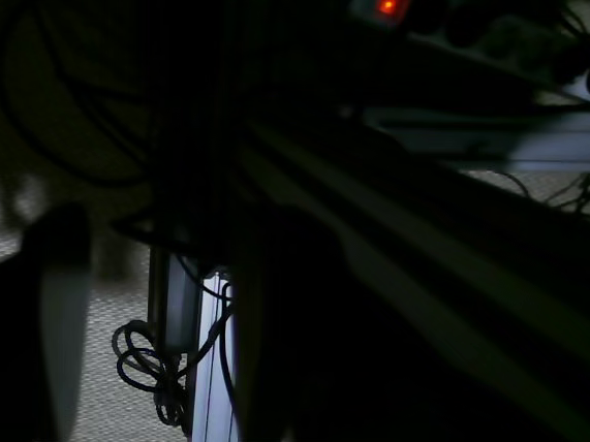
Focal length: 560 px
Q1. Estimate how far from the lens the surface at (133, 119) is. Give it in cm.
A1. I'd estimate 62.7 centimeters.

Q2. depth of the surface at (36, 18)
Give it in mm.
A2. About 580 millimeters from the camera.

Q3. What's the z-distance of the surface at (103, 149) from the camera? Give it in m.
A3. The depth is 0.628 meters.

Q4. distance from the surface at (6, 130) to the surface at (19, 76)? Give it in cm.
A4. It's about 6.0 centimeters.

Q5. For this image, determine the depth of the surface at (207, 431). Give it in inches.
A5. 22.0 inches or so.

